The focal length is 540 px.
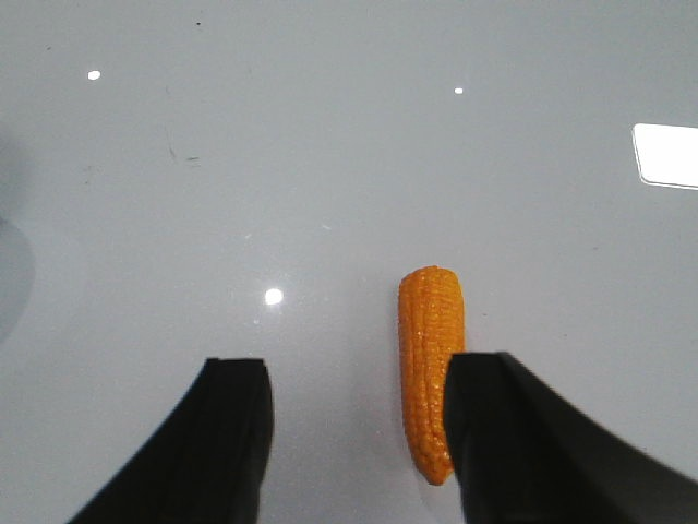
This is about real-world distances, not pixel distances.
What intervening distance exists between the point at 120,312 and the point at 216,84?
0.270m

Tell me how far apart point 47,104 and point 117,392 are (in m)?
0.334

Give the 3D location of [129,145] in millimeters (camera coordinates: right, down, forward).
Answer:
(-201, -96, 502)

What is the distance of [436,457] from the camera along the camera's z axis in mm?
301

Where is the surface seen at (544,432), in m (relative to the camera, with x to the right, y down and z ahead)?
(0.031, 0.029, 0.085)

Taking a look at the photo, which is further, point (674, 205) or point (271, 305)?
point (674, 205)

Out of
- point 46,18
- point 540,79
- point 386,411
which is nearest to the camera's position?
point 386,411

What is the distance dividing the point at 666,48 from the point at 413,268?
1.315ft

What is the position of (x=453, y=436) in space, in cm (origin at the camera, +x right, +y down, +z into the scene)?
(2.1, 3.6, 10.5)

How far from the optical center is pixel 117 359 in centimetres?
37.2

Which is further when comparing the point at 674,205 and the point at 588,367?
the point at 674,205

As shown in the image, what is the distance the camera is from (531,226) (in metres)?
0.435

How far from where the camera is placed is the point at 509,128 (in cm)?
50.5

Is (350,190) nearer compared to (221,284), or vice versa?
(221,284)

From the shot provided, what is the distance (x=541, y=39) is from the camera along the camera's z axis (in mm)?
589

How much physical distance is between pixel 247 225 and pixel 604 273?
281 millimetres

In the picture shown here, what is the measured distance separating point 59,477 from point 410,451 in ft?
0.695

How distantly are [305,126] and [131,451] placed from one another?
316 millimetres

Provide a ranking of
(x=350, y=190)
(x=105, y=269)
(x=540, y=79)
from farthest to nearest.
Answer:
1. (x=540, y=79)
2. (x=350, y=190)
3. (x=105, y=269)

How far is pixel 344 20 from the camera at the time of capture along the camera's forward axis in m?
0.620

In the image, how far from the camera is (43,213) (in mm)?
454

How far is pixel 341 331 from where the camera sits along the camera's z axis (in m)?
0.383

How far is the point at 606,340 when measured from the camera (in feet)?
1.228
